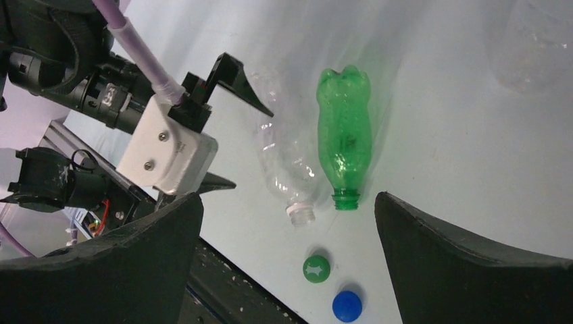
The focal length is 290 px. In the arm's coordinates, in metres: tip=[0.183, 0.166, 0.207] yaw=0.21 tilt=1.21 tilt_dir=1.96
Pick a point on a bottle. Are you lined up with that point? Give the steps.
Bottle: pixel (342, 91)
Going straight down, the gripper lands at: (369, 224)
Gap right in the picture: about -0.005 m
Gap up in the picture: about 0.137 m
Picture right, in the arm's axes = (cos(yaw), sin(yaw)) = (cos(0.21), sin(0.21)) = (0.978, 0.208)
Picture up, in the arm's axes = (-sin(yaw), cos(yaw)) = (-0.208, 0.978)
Move = gap right * picture right + gap up * picture up = -0.005 * (0.978, 0.208) + 0.137 * (-0.208, 0.978) = (-0.033, 0.133) m
Goal = tip + move = (0.183, 0.166) + (-0.033, 0.133) = (0.150, 0.299) m
Distance to move = sqrt((-0.033)^2 + 0.133^2) = 0.137 m
Lined up (within 0.02 m)? 0.137 >= 0.02, so no
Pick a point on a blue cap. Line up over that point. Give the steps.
Blue cap: pixel (346, 304)
Going straight down, the gripper lands at: (369, 224)
Gap right in the picture: about -0.029 m
Gap up in the picture: about -0.082 m
Picture right, in the arm's axes = (cos(yaw), sin(yaw)) = (cos(0.21), sin(0.21)) = (0.978, 0.208)
Picture up, in the arm's axes = (-sin(yaw), cos(yaw)) = (-0.208, 0.978)
Move = gap right * picture right + gap up * picture up = -0.029 * (0.978, 0.208) + (-0.082) * (-0.208, 0.978) = (-0.011, -0.086) m
Goal = tip + move = (0.183, 0.166) + (-0.011, -0.086) = (0.172, 0.080) m
Distance to move = sqrt((-0.011)^2 + (-0.086)^2) = 0.087 m
Lined up before the move (within 0.02 m)? 0.087 >= 0.02, so no
